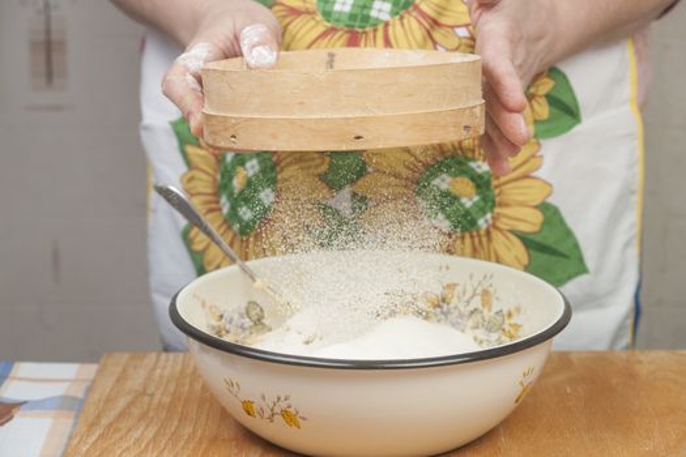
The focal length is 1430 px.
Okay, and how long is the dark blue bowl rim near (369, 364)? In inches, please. 10.8
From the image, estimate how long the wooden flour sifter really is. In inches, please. 7.3
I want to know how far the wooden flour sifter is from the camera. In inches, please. 37.1
